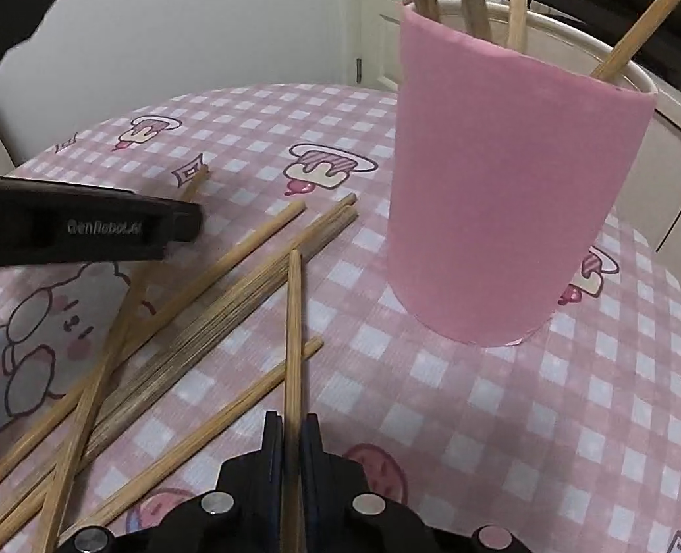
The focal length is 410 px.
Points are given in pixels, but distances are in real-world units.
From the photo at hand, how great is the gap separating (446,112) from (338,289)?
0.297 feet

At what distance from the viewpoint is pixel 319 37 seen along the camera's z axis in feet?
4.717

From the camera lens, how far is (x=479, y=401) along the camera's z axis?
136 millimetres

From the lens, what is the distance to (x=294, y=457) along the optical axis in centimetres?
11.6

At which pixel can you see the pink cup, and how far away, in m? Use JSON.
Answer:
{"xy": [507, 192], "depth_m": 0.100}

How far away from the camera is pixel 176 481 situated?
4.49 inches

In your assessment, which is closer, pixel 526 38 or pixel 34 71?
pixel 526 38

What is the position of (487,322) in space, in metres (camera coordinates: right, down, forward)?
(0.054, 0.016, 0.141)

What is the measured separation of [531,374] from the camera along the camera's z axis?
143 millimetres

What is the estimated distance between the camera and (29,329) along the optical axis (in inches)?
6.01

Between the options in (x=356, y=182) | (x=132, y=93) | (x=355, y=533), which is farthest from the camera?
(x=132, y=93)

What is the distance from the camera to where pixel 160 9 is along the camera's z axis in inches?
42.64

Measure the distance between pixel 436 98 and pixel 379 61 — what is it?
150.2 centimetres

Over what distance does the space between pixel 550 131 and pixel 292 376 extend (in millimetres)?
110

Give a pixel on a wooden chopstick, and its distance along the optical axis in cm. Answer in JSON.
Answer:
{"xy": [293, 324], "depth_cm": 15.2}

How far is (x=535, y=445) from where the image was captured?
124 millimetres

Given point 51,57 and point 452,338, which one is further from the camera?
point 51,57

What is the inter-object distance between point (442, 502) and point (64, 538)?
5.13 inches

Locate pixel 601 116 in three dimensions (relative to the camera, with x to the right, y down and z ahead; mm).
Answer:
(62, -39, 76)
